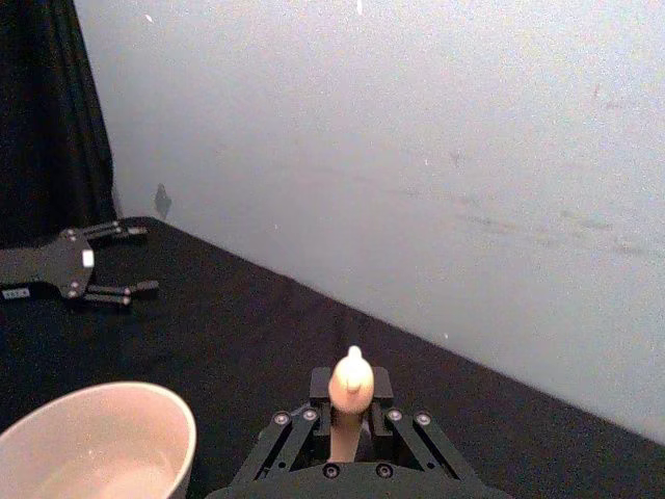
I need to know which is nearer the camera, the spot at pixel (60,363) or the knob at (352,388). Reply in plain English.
Between the spot at pixel (60,363) and the knob at (352,388), the one closer to the camera is the knob at (352,388).

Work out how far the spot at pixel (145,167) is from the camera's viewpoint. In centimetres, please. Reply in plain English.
The spot at pixel (145,167) is at a depth of 82.0 cm.

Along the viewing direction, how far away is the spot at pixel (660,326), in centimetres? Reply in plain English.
The spot at pixel (660,326) appears at a camera distance of 34.0 cm.

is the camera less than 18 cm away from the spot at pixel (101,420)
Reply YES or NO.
NO

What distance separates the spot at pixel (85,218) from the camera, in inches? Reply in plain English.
The spot at pixel (85,218) lies at roughly 35.6 in from the camera.

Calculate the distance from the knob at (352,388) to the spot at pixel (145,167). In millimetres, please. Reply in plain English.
Measured point to point, the knob at (352,388) and the spot at pixel (145,167) are 811 mm apart.

